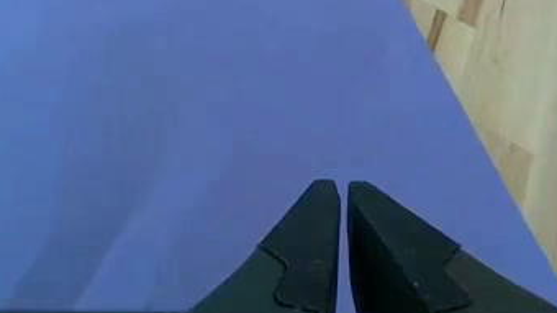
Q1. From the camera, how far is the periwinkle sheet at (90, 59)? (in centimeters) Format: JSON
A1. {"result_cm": 18.2}

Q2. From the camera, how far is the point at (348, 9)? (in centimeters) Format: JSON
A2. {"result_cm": 21.3}

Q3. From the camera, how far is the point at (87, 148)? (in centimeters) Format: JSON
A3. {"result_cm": 17.9}

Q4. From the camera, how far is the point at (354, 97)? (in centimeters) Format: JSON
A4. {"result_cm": 20.9}

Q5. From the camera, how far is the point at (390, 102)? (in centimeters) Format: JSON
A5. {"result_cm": 21.3}

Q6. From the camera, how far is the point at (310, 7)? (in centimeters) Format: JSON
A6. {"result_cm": 20.8}

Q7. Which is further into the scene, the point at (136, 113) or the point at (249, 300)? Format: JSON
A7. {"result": "point at (136, 113)"}

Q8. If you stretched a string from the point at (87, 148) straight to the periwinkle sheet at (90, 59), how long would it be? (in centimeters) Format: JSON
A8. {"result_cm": 3.1}

